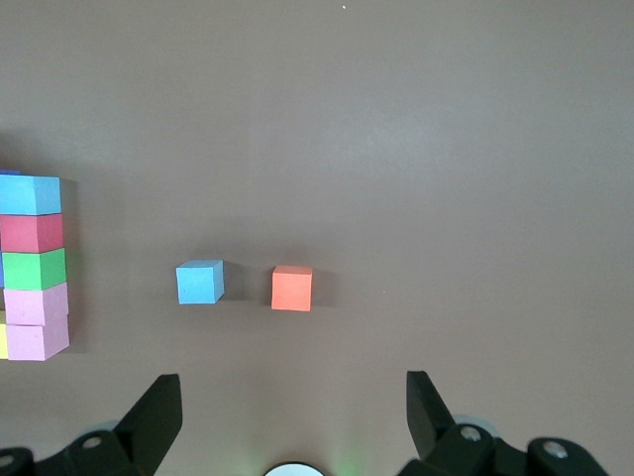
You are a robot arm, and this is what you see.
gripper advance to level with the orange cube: 43.7 centimeters
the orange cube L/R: left
